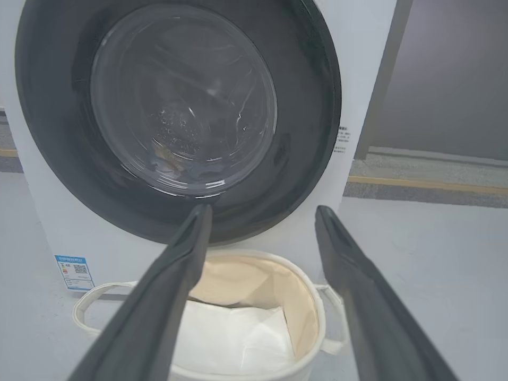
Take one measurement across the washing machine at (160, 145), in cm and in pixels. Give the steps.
Real size ≈ 60.2 cm
Edges: (16, 145), (355, 145)
Apparent size = 355 - 16 = 339 px
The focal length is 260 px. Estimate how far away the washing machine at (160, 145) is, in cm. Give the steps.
Distance = focal length × real size / apparent size = 260 × 60.2 / 339 = 46.2 cm
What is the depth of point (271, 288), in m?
0.584
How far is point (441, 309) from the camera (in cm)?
76.7
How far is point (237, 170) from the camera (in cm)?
50.5
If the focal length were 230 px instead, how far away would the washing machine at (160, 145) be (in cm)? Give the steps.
Distance = focal length × real size / apparent size = 230 × 60.2 / 339 = 40.8 cm
